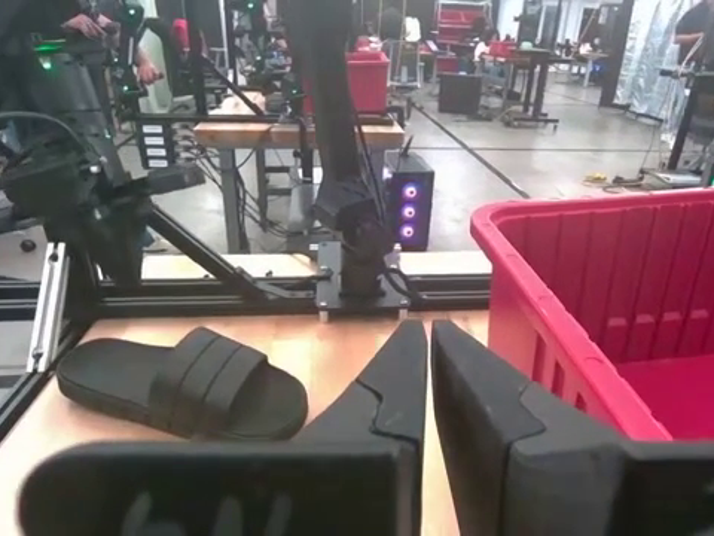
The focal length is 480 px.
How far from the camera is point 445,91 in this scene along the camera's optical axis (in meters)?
5.528

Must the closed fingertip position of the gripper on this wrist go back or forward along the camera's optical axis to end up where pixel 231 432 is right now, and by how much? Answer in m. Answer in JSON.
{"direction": "forward", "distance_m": 0.332}

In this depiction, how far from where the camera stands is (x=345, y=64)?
523 millimetres

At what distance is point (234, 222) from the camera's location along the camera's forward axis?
202.0cm

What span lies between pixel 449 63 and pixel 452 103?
0.478 metres

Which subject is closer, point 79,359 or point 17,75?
point 17,75

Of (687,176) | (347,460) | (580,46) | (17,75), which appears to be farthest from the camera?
(580,46)

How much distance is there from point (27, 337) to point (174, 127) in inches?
58.54

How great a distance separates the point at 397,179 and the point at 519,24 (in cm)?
371.1

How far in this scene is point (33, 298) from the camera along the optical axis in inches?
26.25

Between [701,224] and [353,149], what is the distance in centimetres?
38.4

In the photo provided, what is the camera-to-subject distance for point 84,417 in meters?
0.494

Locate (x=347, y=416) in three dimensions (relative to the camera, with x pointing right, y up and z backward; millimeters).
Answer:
(-1, -20, -64)

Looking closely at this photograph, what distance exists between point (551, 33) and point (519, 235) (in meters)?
5.824

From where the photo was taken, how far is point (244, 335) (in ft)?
2.035

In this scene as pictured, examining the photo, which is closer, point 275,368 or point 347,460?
point 347,460

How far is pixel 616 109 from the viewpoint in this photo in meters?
5.351

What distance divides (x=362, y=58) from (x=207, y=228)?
4.859ft

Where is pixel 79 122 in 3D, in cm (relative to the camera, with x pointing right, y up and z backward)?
(-23.5, 12.3, -42.0)

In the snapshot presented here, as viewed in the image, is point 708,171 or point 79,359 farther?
point 708,171

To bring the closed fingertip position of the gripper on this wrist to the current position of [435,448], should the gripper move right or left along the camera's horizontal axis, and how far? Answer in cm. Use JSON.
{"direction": "right", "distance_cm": 5.8}

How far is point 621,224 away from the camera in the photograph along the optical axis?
18.28 inches

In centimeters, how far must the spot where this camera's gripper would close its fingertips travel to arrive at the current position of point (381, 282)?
57.8

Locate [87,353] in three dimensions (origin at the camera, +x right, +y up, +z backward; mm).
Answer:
(-288, -91, -531)

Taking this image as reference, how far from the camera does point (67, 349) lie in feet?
1.943

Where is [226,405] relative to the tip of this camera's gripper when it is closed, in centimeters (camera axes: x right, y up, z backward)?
(-13.3, -10.5, -32.9)

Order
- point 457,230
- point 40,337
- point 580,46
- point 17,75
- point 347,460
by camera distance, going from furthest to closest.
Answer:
point 580,46, point 457,230, point 40,337, point 17,75, point 347,460
